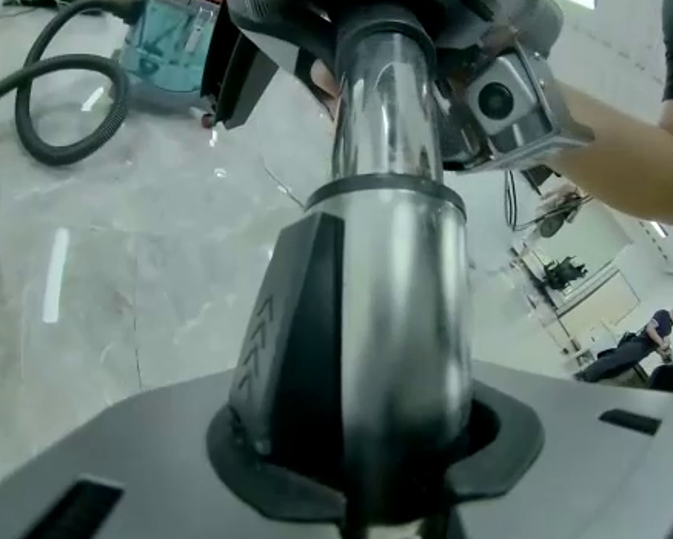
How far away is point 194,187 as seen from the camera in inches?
20.13

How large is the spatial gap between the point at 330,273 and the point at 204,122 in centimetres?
86.2

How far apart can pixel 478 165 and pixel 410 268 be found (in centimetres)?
10.3

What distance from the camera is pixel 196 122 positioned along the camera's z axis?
633 mm

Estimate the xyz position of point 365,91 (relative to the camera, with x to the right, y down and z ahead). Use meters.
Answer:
(0.009, -0.066, 0.071)

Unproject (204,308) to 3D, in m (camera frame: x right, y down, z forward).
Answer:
(-0.229, 0.071, 0.390)

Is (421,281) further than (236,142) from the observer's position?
No

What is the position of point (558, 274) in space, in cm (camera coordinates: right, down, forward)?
(435.6, 25.6, 345.8)

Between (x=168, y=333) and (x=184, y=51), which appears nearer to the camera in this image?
(x=168, y=333)

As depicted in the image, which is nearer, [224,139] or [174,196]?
[174,196]

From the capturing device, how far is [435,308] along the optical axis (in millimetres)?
59

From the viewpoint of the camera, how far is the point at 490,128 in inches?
3.47

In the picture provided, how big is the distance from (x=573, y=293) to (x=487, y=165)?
18.174 ft

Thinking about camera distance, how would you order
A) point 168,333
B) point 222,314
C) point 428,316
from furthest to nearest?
point 222,314, point 168,333, point 428,316

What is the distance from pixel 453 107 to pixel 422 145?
0.075m

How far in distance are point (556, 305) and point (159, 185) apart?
222.25 inches

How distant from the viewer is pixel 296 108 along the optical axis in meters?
1.329

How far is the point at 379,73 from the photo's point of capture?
7.0cm

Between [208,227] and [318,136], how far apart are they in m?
1.026

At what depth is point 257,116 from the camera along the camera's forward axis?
921mm

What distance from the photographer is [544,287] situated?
144.46 inches

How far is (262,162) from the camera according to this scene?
744 millimetres

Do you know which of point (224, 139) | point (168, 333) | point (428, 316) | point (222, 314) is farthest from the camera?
point (224, 139)
